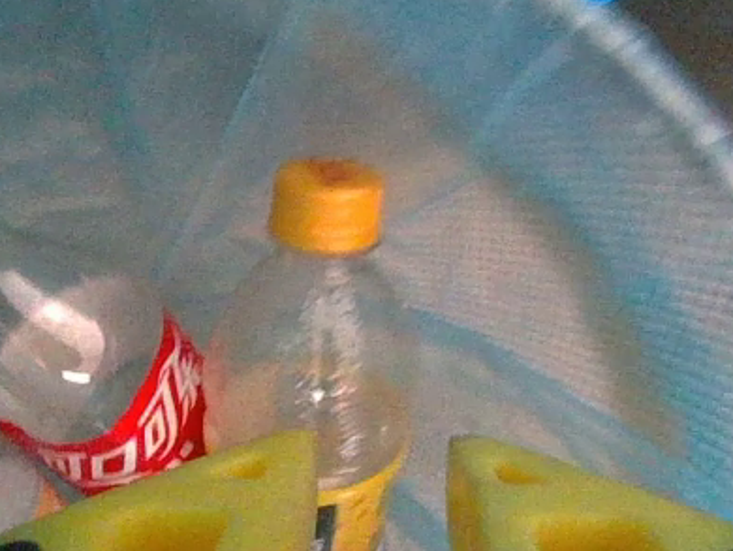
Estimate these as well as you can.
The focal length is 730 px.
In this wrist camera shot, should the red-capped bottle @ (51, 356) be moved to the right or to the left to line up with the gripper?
right
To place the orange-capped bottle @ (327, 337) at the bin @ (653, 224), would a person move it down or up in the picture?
up
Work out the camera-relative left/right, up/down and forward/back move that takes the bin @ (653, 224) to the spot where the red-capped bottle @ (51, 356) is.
6.0 inches to the left, 1.5 inches down and 1.7 inches forward
